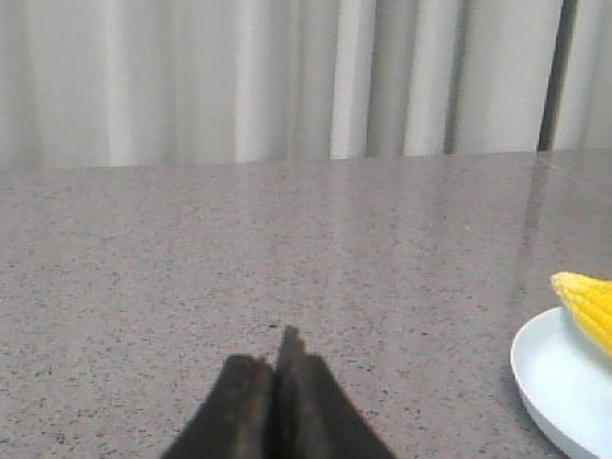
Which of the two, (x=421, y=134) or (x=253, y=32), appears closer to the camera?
(x=253, y=32)

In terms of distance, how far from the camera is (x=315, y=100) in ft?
2.631

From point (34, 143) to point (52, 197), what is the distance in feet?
0.339

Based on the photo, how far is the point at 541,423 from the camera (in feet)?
1.258

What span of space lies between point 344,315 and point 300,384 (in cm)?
39.4

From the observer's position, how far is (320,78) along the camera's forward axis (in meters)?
0.791

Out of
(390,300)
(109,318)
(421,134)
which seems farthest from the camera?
(421,134)

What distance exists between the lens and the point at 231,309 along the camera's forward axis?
50.1 centimetres

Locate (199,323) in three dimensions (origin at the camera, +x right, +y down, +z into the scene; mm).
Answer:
(-70, 62, 483)

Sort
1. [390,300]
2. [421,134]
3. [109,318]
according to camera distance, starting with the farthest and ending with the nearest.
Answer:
1. [421,134]
2. [390,300]
3. [109,318]

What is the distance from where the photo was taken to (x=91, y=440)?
0.376 m

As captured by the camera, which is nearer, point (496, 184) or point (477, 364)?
point (477, 364)

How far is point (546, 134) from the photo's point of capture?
2.870ft

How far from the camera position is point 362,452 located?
8.9 centimetres

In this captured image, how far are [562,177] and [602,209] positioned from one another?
0.293 feet

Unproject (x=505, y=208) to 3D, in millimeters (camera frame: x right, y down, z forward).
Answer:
(182, -19, 688)

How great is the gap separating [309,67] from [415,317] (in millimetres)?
375

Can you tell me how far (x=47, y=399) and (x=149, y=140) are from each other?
41.5cm

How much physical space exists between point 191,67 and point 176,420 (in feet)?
1.526

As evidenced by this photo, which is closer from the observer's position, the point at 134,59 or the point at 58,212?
the point at 58,212

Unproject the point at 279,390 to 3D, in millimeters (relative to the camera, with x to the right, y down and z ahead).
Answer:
(-4, 25, 115)

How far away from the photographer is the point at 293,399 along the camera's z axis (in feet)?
0.346

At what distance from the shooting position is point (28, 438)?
375mm
